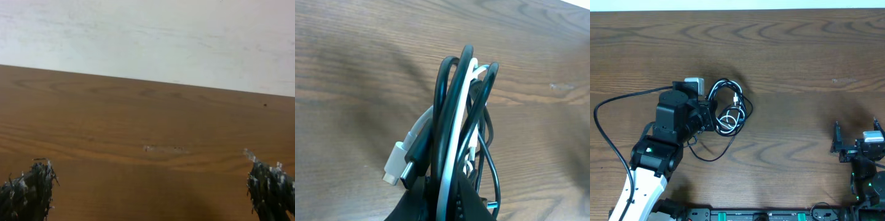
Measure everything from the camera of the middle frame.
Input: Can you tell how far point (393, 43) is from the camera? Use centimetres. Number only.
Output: 34.0
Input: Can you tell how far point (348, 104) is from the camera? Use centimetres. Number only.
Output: 27.8
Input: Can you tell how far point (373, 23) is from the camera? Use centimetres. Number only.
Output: 33.7
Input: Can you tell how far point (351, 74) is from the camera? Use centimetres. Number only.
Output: 29.4
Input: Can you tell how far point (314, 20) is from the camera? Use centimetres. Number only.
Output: 29.8
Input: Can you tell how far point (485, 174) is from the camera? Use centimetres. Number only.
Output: 32.8
